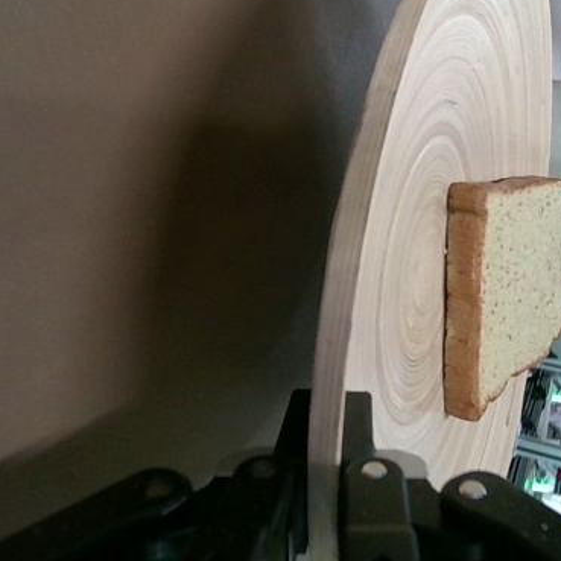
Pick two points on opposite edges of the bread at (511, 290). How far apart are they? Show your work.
True size ≈ 10.5 cm
Edge pixels: (509, 377), (514, 177)
Size in the image = √((514 − 509)² + (377 − 177)²) = 200 px
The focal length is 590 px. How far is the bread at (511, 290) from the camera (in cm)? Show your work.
Distance from the camera = focal length × true size ÷ size in the image = 590 × 10.5 ÷ 200 = 31.0 cm
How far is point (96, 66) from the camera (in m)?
0.127
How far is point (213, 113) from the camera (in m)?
0.167
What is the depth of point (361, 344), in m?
0.174
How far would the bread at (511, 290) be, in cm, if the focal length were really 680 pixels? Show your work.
Distance from the camera = focal length × true size ÷ size in the image = 680 × 10.5 ÷ 200 = 35.7 cm
